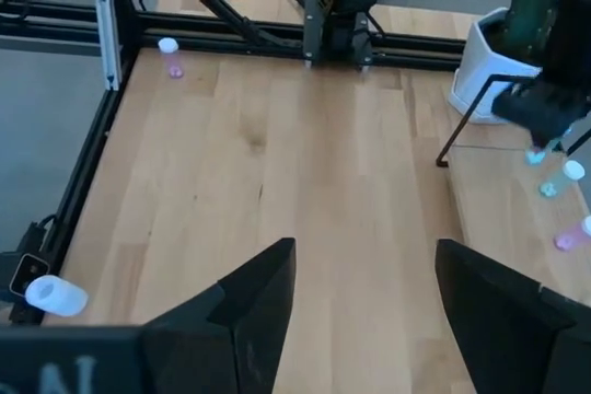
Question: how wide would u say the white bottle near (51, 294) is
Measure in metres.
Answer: I'd put it at 0.034 m.

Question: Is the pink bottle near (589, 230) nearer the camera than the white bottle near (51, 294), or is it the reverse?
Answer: Looks like the white bottle.

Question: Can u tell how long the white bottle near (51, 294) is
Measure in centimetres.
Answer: I'd guess 6.4 cm.

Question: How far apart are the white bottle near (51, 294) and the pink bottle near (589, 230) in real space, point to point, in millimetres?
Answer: Looks like 604 mm.

